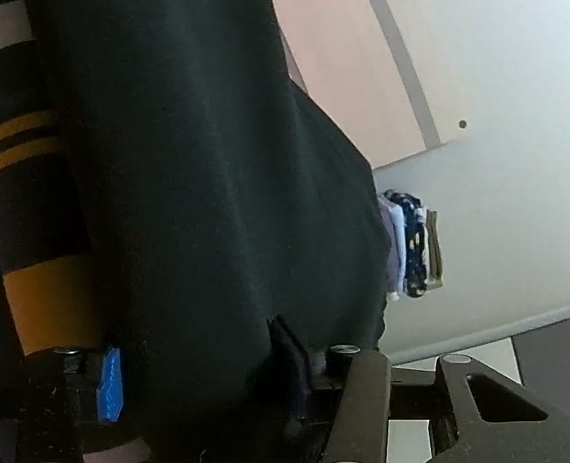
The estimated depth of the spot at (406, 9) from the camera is 1396 mm.
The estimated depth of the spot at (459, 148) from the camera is 1520 mm.
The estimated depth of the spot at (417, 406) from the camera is 93 mm.
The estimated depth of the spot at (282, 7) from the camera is 1450 mm.
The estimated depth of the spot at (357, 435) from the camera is 70 mm.
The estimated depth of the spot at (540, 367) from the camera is 1447 mm.
